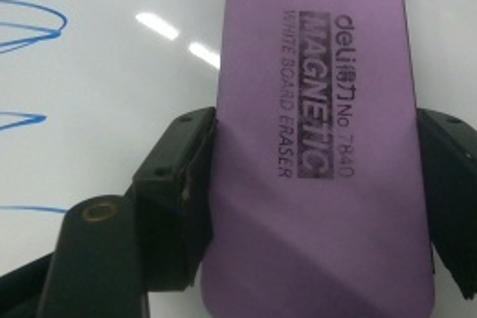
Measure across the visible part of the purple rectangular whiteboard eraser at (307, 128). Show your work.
Actual size: about 4.4 cm
Edges: (217, 128), (415, 128)
Apparent size = 415 - 217 = 198 px
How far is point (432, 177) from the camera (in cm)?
8.3
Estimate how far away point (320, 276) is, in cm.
8.0
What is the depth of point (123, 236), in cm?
6.0
